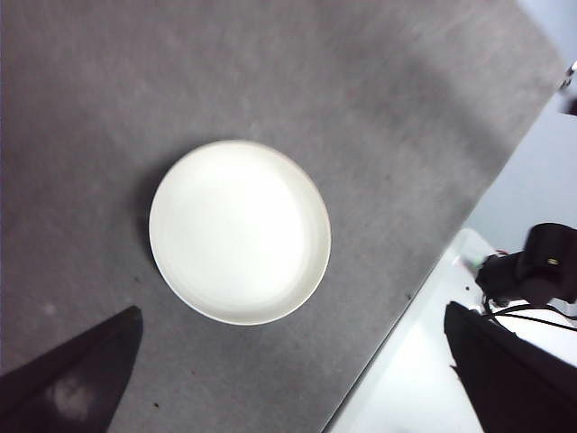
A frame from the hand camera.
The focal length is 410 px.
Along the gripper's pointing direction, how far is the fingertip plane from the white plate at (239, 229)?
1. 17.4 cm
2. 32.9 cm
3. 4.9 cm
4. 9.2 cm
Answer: 2. 32.9 cm
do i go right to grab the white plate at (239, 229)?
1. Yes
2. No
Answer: 2. No
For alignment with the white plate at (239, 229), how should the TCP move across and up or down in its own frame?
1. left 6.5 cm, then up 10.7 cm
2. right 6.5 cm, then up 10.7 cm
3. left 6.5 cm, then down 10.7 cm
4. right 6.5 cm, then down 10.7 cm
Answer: 3. left 6.5 cm, then down 10.7 cm
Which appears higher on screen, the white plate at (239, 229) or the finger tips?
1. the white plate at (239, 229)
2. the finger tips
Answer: 1. the white plate at (239, 229)
